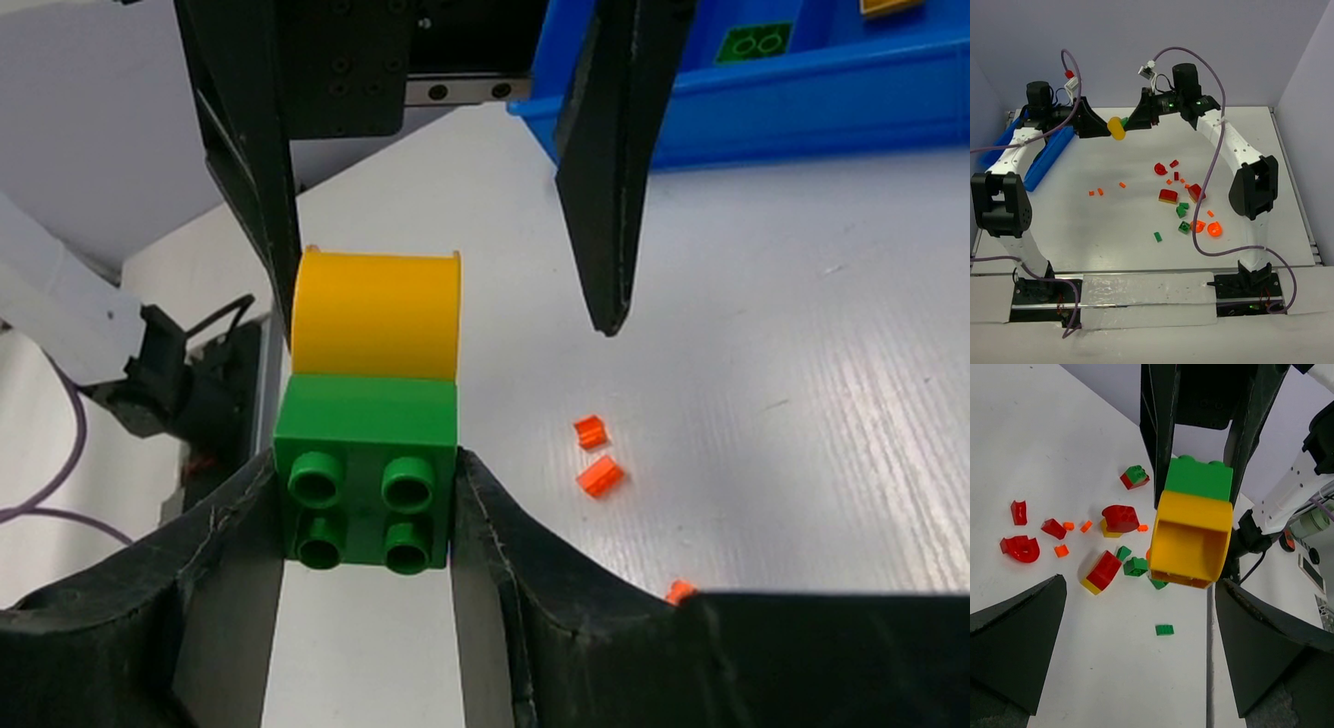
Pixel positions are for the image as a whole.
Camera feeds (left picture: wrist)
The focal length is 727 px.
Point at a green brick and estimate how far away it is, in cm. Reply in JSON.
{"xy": [366, 450], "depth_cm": 12.3}
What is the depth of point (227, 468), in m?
0.632
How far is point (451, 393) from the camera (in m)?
0.133
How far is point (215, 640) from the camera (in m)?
0.086
